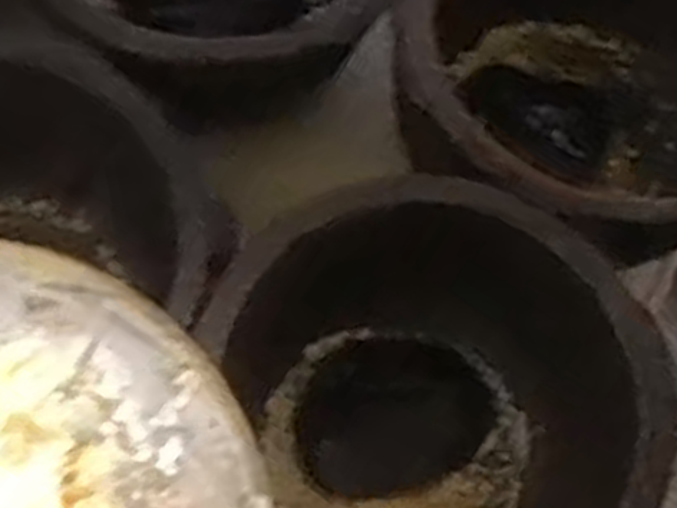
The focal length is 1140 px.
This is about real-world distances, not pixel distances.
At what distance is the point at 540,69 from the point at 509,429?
0.154m

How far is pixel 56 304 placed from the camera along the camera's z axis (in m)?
0.276

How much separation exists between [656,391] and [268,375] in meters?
0.194

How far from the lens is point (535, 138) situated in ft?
1.556

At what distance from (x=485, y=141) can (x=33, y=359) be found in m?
0.168

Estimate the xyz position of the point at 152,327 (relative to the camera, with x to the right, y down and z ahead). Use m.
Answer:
(-0.045, 0.018, 0.276)

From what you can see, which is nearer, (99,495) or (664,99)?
(99,495)

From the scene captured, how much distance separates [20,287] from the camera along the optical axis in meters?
0.271

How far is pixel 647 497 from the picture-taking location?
13.44 inches

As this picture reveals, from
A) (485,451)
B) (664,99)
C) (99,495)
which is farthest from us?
(664,99)

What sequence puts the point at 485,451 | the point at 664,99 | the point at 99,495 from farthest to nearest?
the point at 664,99
the point at 485,451
the point at 99,495

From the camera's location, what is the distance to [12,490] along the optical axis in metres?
0.282

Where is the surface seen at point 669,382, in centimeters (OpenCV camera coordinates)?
(10.1, 3.9, 35.7)

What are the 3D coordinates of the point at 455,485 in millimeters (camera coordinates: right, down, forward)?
(42, 83, 417)

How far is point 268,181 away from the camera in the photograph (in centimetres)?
48.0

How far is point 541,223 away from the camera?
372 millimetres

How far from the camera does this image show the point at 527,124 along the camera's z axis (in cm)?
47.6

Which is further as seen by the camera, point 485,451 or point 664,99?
point 664,99

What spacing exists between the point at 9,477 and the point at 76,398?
31 mm

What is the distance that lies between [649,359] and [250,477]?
0.149 metres

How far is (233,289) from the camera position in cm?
36.2
